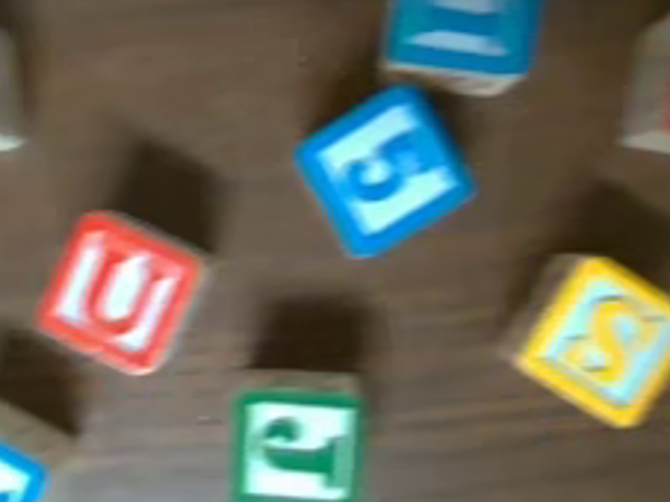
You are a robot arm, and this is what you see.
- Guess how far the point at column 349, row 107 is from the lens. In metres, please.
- 0.25 metres.
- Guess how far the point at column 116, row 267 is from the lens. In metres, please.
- 0.22 metres.
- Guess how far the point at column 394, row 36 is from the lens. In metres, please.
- 0.22 metres.
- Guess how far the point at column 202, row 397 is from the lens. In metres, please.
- 0.25 metres.
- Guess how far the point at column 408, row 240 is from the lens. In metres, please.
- 0.25 metres.
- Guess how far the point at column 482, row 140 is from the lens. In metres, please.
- 0.25 metres.
